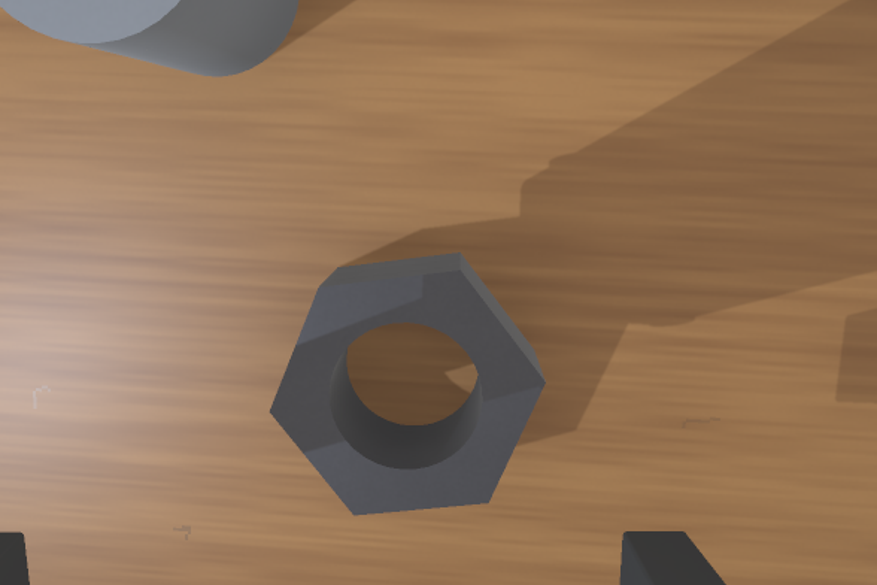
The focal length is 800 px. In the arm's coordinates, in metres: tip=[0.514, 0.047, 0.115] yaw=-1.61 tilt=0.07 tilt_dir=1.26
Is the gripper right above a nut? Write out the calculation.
Nut: at (378, 445)
Spot straight below the gripper: (357, 472)
Error right in the image ≈ 0.003 m
Error up in the image ≈ 0.002 m
Image right, in the arm's axes = (cos(yaw), sin(yaw)) = (cos(-1.61), sin(-1.61)) = (-0.039, -0.999)
Image up, in the arm's axes = (-sin(yaw), cos(yaw)) = (0.999, -0.039)
Move = error right × image right + error up × image up = 0.003 × (-0.039, -0.999) + 0.002 × (0.999, -0.039) = (0.002, -0.003) m
New position = tip + move = (0.514, 0.047) + (0.002, -0.003) = (0.516, 0.044) m
Length of the move = √(0.002² + (-0.003)²) = 0.004 m
Lined up (within 0.02 m)? 0.004 < 0.02, so yes
